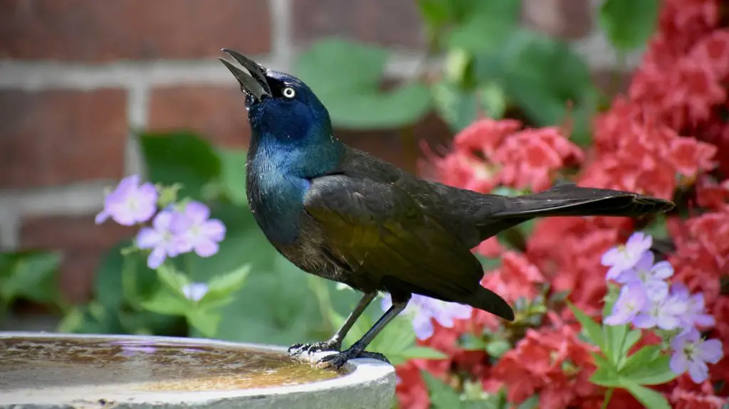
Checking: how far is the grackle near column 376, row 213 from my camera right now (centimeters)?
87.7 centimeters.
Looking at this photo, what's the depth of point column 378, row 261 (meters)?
0.874 meters.
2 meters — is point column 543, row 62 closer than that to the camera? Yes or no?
Yes.
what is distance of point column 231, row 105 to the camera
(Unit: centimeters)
125.7 centimeters.
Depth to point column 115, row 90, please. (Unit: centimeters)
122.9 centimeters.
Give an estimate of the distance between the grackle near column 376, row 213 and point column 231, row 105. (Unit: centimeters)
40.7 centimeters.
